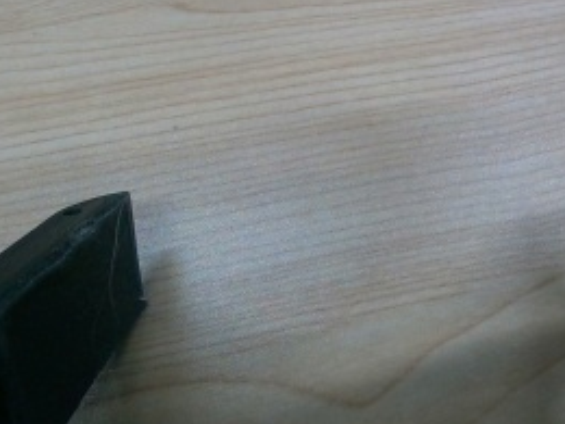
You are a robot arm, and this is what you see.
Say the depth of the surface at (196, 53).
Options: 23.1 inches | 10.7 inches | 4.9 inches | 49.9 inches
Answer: 4.9 inches
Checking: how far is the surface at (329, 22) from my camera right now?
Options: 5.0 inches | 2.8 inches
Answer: 5.0 inches
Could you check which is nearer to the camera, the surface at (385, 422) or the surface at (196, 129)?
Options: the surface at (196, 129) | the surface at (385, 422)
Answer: the surface at (385, 422)
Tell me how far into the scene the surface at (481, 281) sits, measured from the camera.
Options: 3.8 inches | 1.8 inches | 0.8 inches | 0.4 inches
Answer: 3.8 inches
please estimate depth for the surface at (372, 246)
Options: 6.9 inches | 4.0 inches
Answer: 4.0 inches
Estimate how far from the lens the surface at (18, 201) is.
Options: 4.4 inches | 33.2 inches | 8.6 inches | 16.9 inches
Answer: 4.4 inches
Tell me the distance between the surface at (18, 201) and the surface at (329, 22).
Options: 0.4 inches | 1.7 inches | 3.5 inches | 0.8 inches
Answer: 3.5 inches
